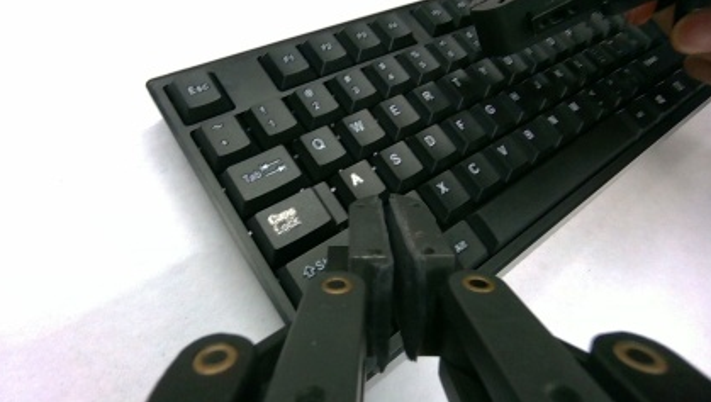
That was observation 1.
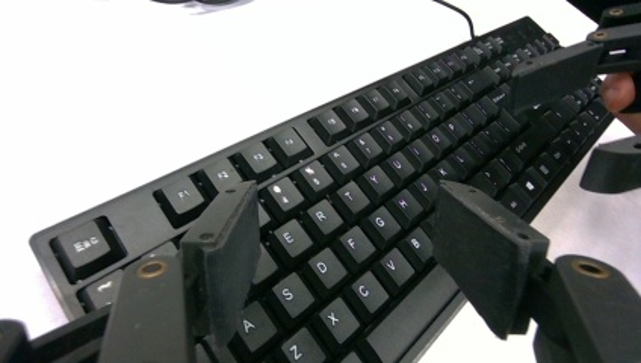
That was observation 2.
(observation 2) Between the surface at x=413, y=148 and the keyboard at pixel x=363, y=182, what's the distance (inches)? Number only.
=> 1.7
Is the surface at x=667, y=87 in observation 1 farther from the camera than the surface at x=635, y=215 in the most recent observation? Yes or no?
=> No.
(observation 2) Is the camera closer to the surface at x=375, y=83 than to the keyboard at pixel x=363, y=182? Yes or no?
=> No.
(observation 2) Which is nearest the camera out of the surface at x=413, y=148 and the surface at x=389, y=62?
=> surface at x=413, y=148
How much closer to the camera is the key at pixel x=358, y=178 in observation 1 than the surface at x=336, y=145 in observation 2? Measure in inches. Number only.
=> 1.7
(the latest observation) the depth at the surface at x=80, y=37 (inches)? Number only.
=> 7.3
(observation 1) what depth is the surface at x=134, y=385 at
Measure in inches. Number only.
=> 4.1
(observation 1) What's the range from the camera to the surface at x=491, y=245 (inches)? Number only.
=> 5.4
